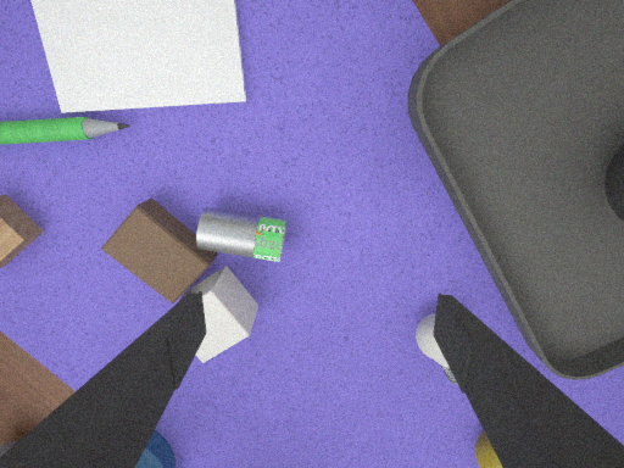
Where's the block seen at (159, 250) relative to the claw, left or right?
left
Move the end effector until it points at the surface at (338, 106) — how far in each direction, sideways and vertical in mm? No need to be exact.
10 right and 71 up
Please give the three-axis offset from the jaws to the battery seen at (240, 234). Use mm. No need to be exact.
46 left, 1 up and 82 forward
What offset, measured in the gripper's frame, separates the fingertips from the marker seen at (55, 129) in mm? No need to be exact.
149 left, 59 up and 94 forward
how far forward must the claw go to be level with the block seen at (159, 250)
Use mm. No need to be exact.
85
